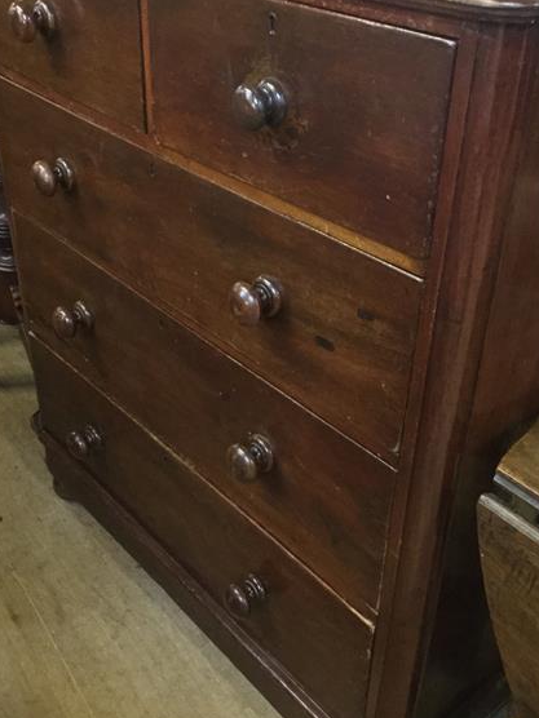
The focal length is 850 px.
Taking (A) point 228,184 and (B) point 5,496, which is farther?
(B) point 5,496

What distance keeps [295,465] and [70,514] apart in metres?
0.79

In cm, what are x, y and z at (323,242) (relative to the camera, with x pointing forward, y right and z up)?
(77, 5, 11)

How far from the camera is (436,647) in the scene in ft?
3.16

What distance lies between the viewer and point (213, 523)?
3.80 ft

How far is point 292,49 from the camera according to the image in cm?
70

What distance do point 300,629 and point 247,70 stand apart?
0.68 meters

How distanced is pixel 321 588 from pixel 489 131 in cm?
59

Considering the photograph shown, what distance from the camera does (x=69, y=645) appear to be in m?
1.37

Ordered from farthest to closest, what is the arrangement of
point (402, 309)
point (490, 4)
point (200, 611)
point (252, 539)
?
point (200, 611) → point (252, 539) → point (402, 309) → point (490, 4)

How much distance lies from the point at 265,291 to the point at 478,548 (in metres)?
0.34

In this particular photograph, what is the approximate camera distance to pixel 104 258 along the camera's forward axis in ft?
3.69

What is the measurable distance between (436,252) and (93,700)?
0.94m

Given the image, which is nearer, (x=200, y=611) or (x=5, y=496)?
(x=200, y=611)

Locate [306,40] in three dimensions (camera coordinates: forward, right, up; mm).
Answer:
(688, 31, 260)

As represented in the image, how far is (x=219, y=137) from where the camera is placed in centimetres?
83

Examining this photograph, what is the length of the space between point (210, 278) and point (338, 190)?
9.9 inches

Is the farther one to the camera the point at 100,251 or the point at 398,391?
the point at 100,251

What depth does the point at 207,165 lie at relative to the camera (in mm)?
867

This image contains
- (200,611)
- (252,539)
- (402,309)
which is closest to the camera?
(402,309)

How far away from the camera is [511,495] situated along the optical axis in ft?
2.45

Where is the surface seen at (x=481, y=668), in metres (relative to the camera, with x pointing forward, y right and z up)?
(1.11, 0.28, -0.40)

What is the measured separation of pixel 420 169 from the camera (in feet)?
2.13
